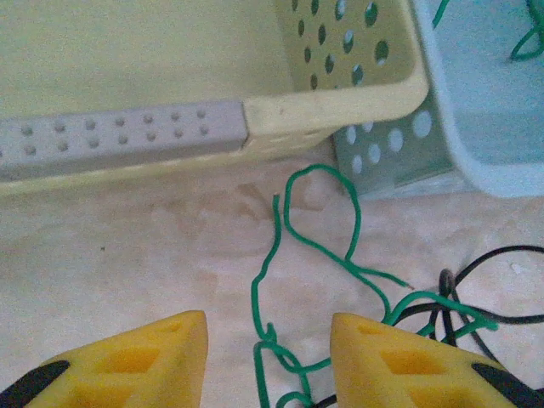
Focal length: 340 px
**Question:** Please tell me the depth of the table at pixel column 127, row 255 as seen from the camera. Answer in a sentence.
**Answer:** The range from the camera to the table at pixel column 127, row 255 is 14.9cm.

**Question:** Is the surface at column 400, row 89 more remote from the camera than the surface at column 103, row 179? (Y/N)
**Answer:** N

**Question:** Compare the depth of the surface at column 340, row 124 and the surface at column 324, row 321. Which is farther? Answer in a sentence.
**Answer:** When the surface at column 340, row 124 and the surface at column 324, row 321 are compared by camera distance, the farther is the surface at column 324, row 321.

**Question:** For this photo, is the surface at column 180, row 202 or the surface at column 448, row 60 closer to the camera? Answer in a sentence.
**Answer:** Between the surface at column 180, row 202 and the surface at column 448, row 60, the one that comes first in depth is the surface at column 180, row 202.

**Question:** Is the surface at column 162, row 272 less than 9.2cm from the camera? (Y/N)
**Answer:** N

